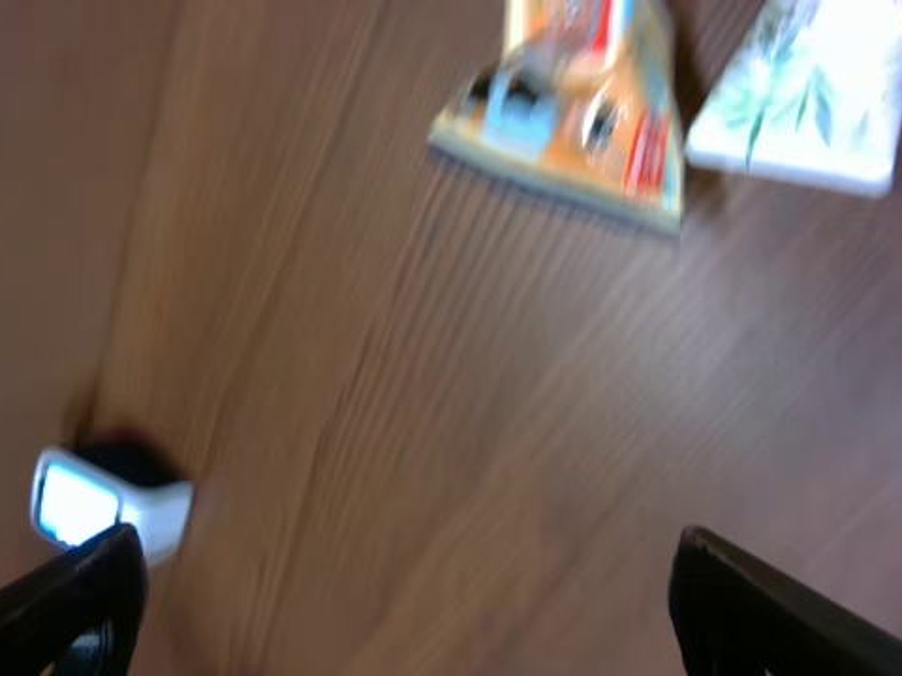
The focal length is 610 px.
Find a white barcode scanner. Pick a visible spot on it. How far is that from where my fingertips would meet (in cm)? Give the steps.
Where the fingertips would meet: pixel (403, 559), depth ≈ 9.5 cm
White barcode scanner: pixel (106, 485), depth ≈ 54.2 cm
Forward = object depth − fingertip depth = 54.2 − 9.5 = 44.7 cm
Right of the fingertips ≈ -26.6 cm
Down from the fingertips ≈ 9.9 cm
Straight-line distance = √(forward² + right² + down²) = √(44.7² + (-26.6)² + 9.9²) = 52.9 cm
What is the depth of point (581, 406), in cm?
36.5
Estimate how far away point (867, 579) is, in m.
0.307
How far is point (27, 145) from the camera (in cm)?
43.7
